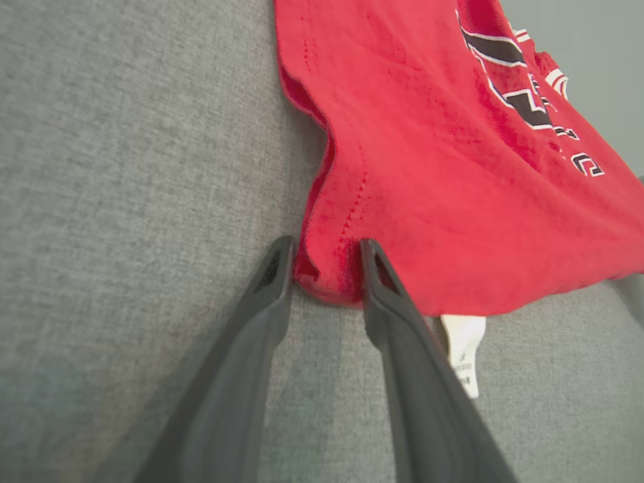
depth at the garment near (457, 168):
6.1 in
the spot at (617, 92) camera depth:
28.2 in
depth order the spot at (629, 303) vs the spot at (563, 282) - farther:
The spot at (629, 303)
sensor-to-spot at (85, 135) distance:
2.8 in
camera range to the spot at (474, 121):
6.4 in
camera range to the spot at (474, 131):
6.4 in
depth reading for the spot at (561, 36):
24.2 in
